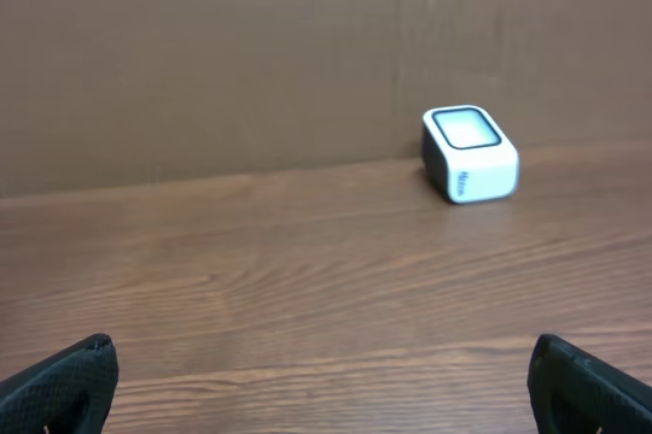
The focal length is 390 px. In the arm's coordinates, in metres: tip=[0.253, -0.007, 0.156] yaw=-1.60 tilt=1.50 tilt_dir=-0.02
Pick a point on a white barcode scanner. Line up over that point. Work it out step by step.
White barcode scanner: at (467, 150)
Spot straight below the gripper: below the image
Gap right in the image ≈ 0.181 m
Gap up in the image ≈ 0.390 m
Image right, in the arm's axes = (cos(yaw), sin(yaw)) = (cos(-1.60), sin(-1.60)) = (-0.029, -1.000)
Image up, in the arm's axes = (-sin(yaw), cos(yaw)) = (1.000, -0.029)
Move = gap right · image right + gap up · image up = 0.181 · (-0.029, -1.000) + 0.390 · (1.000, -0.029) = (0.385, -0.192) m
Goal = tip + move = (0.253, -0.007) + (0.385, -0.192) = (0.638, -0.199) m
Distance to move = √(0.385² + (-0.192)²) = 0.430 m
Lined up before moving (within 0.02 m)? 0.430 ≥ 0.02, so no
